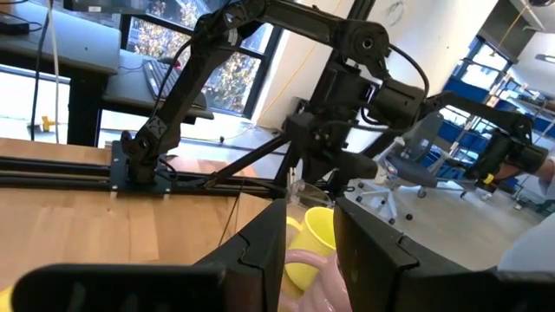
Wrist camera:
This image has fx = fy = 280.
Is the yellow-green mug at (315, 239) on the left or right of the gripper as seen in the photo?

Right

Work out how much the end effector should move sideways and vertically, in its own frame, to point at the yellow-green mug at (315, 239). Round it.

Right 3 centimetres, down 15 centimetres

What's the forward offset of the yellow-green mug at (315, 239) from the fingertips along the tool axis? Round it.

Approx. 18 centimetres

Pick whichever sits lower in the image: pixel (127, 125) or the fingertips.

The fingertips

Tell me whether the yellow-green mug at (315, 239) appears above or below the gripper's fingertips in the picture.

Below

